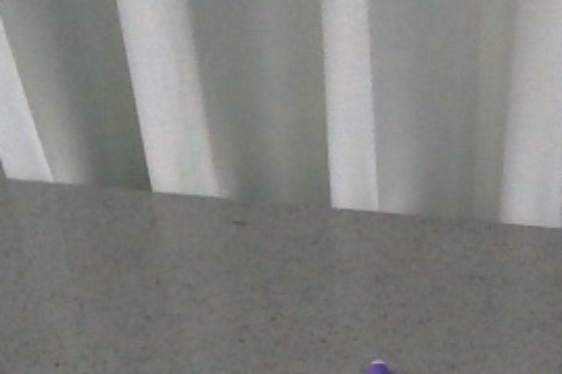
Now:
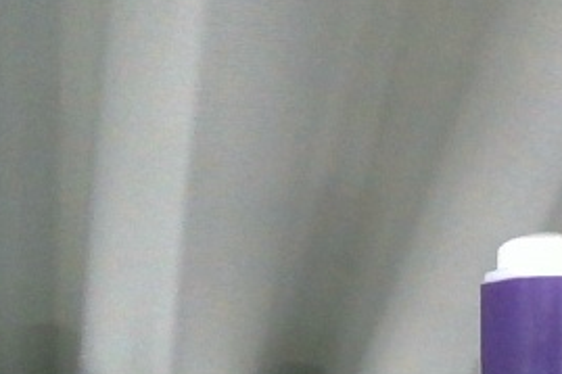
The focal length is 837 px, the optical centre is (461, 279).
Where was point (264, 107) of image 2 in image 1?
out of view
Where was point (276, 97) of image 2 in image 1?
out of view
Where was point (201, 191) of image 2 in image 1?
out of view
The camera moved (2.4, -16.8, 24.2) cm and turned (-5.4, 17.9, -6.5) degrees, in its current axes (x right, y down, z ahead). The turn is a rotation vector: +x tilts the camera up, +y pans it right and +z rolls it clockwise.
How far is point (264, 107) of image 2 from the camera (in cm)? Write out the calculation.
In image 1: out of view, so can't triangulate
Depth ≈ 32.9 cm
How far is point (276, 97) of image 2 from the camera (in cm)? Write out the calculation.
In image 1: out of view, so can't triangulate
Depth ≈ 32.9 cm
